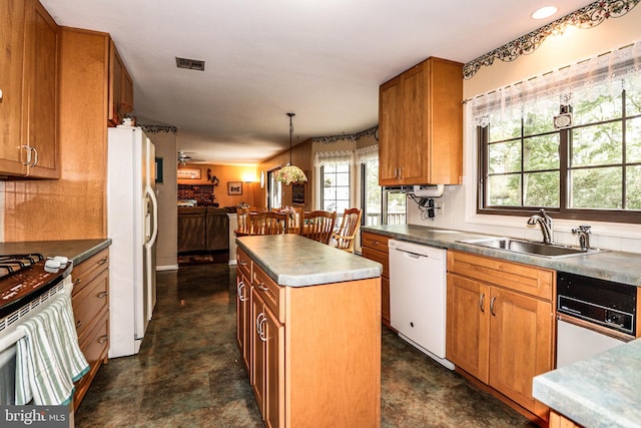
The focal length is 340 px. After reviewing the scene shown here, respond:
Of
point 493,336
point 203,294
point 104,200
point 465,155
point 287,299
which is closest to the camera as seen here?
point 287,299

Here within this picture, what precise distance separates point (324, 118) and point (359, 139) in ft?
4.36

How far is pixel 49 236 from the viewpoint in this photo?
7.88 ft

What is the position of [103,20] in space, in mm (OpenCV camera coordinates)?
(-1466, -1307, 2271)

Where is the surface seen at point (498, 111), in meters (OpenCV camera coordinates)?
(1.39, -0.80, 2.63)

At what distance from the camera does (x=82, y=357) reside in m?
1.38

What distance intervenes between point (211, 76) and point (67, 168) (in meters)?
1.53

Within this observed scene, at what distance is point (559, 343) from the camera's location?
1650 mm

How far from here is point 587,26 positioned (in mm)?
2098

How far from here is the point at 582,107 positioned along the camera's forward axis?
221 cm

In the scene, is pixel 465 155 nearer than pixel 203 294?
Yes

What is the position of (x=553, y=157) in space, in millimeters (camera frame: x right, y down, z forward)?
(1672, -403, 2412)

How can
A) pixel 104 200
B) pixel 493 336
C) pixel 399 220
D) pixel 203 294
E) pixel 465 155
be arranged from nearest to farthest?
pixel 493 336
pixel 104 200
pixel 465 155
pixel 203 294
pixel 399 220

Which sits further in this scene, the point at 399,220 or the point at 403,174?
the point at 399,220

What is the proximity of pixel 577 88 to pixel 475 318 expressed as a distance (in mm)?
1583

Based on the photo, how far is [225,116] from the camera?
4910 mm

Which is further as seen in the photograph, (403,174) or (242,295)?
(403,174)

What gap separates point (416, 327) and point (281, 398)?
151 cm

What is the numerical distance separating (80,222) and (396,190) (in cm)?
269

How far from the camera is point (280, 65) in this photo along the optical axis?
9.88 ft

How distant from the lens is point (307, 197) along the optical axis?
6.89 meters

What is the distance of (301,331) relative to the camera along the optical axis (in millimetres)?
1365

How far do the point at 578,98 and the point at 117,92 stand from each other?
3.36m
